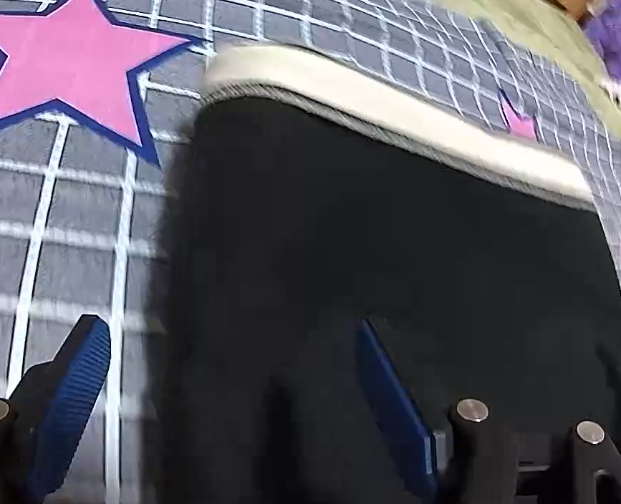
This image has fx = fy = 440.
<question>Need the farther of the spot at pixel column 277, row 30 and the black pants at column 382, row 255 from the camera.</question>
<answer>the spot at pixel column 277, row 30</answer>
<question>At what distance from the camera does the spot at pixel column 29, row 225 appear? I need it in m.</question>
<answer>0.18 meters</answer>
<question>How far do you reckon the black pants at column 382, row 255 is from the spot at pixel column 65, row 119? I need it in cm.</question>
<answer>19 centimeters</answer>
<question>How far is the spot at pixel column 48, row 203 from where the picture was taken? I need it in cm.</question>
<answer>19 centimeters</answer>
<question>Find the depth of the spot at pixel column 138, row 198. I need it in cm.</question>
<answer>21 centimeters</answer>
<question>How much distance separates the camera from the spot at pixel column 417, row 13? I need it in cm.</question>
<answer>49 centimeters</answer>
